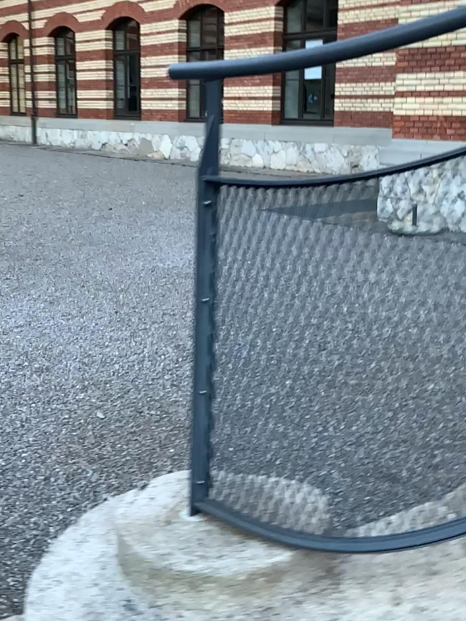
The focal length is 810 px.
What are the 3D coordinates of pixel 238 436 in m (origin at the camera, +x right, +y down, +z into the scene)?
(0.01, 0.24, 1.59)

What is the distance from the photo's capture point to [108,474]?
135 inches

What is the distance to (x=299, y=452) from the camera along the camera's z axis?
5.02ft

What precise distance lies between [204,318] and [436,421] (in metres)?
0.46

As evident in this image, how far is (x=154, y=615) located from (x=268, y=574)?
22cm

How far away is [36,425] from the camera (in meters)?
3.83

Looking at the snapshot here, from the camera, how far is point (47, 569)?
1.64 meters

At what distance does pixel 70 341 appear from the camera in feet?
16.1

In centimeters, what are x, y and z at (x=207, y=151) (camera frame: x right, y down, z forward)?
(-4, -29, 144)

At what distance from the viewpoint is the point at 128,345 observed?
15.8 feet

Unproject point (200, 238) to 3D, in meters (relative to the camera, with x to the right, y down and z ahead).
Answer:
(-0.06, -0.13, 1.47)

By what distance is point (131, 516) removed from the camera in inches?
65.3

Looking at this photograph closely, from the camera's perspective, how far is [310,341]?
147 centimetres

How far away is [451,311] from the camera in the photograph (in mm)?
1394
